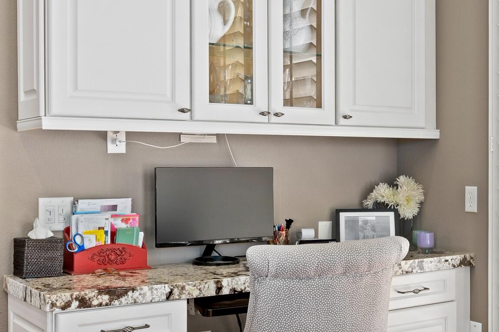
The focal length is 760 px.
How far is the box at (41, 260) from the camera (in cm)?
287.3
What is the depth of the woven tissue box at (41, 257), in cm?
287.3
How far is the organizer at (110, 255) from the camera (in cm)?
303.3
